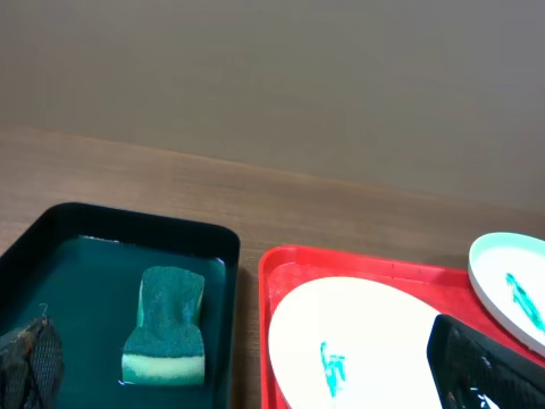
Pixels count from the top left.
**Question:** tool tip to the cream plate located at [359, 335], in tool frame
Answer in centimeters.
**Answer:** Right: 10.0 centimetres, down: 17.3 centimetres, forward: 16.9 centimetres

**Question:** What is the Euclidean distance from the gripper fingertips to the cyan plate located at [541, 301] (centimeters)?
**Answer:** 44.3 centimetres

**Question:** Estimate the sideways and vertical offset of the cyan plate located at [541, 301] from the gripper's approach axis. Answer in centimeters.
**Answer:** Right: 31.9 centimetres, down: 19.4 centimetres

